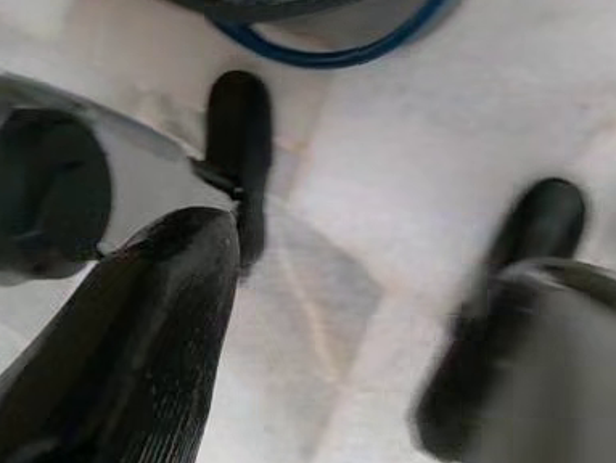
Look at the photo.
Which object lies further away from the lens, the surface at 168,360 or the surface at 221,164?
the surface at 221,164
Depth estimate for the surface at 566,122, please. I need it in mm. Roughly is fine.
about 555 mm
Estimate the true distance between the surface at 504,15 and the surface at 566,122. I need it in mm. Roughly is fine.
about 112 mm
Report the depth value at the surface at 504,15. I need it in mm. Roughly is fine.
about 560 mm
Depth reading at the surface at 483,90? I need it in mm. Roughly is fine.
about 574 mm
